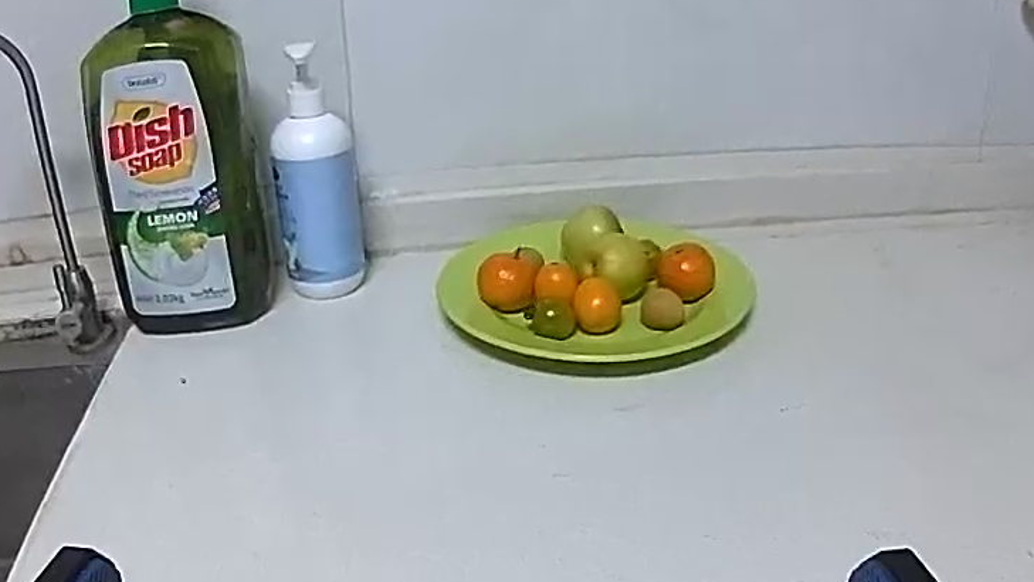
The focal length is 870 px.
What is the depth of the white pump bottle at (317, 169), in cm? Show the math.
True size ≈ 6.1 cm
Edges: (273, 176), (357, 164)
Size in the image = √((357 − 273)² + (176 − 164)²) = 85 px
Distance = focal length × true size ÷ size in the image = 870 × 6.1 ÷ 85 = 62.4 cm
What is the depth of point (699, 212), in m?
0.729
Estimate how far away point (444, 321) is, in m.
0.602
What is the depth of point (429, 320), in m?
0.608
